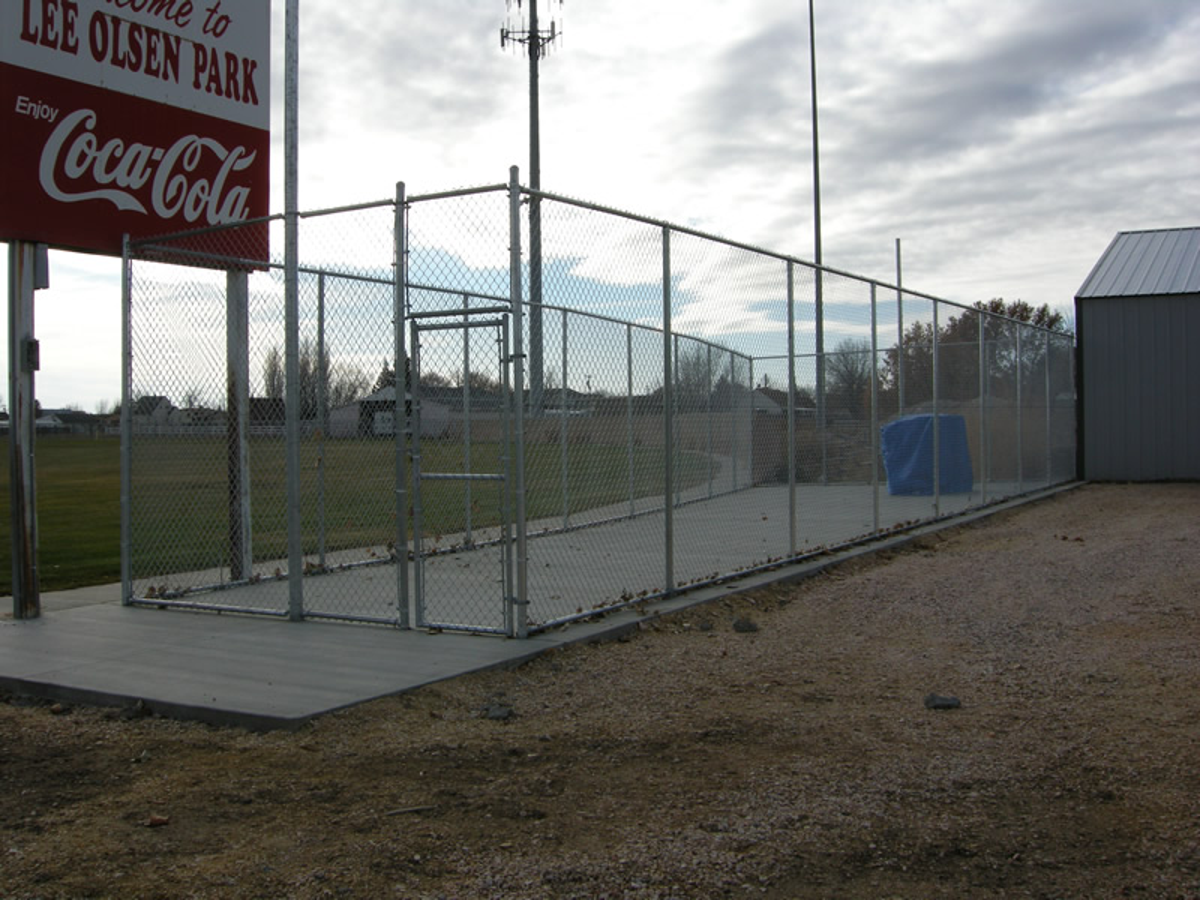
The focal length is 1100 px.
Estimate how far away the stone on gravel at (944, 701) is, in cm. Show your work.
Opposite edges: (924, 701), (961, 702)
Actual span ≈ 18.9 cm
Apparent span = sqrt((961 - 924)^2 + (702 - 701)^2) = 37 px
Depth = focal length * actual span / apparent span = 1100 * 18.9 / 37 = 561.9 cm
